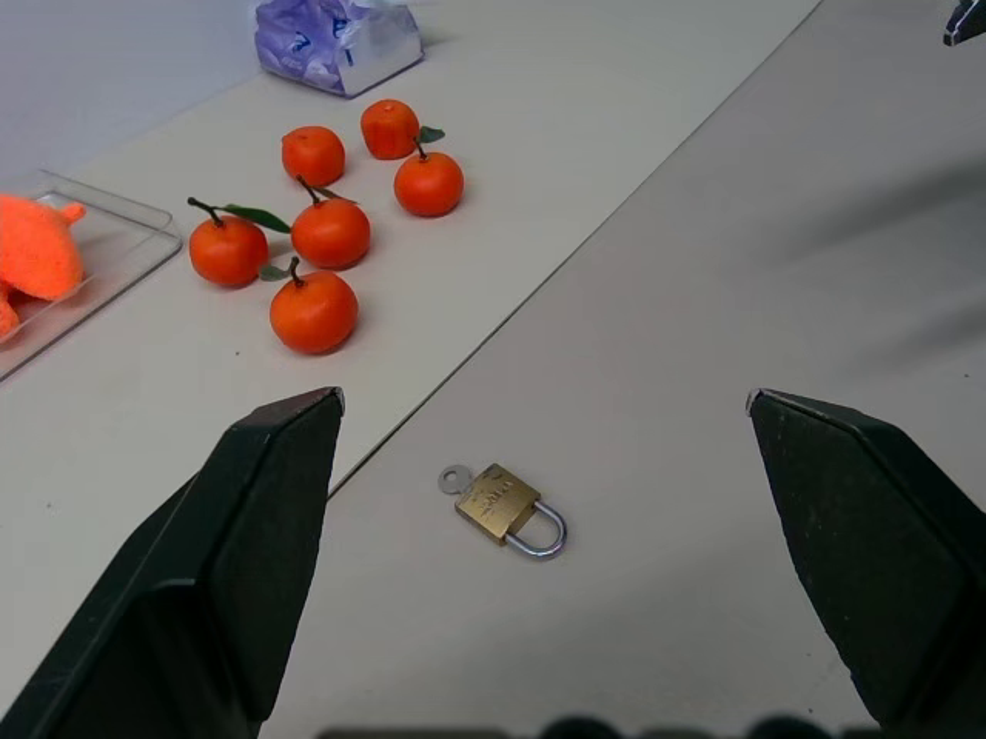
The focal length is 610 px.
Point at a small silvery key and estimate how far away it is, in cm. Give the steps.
Position in the image: (498, 501)
Edges: (486, 532), (523, 483)
Span in the image = √((523 − 486)² + (532 − 483)²) = 61 px
True span ≈ 2.3 cm
Depth = focal length × true span / span in the image = 610 × 2.3 / 61 = 23.0 cm
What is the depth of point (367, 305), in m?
0.311
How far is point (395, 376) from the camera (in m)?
0.275
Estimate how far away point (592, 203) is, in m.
0.351
